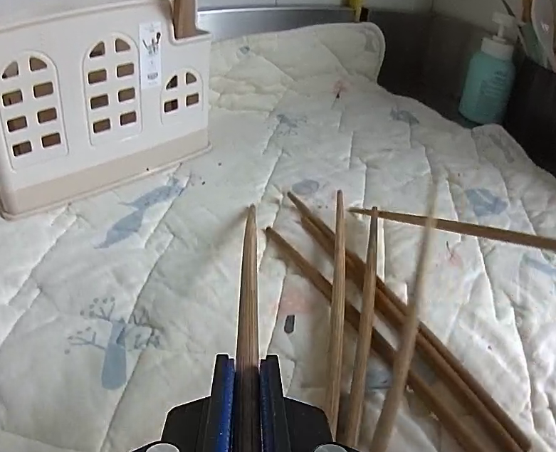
depth at the cream utensil holder at (89, 111) = 28.5 cm
measured depth of the spot at pixel (438, 440) = 17.8 cm
the spot at pixel (349, 66) z-depth = 54.6 cm
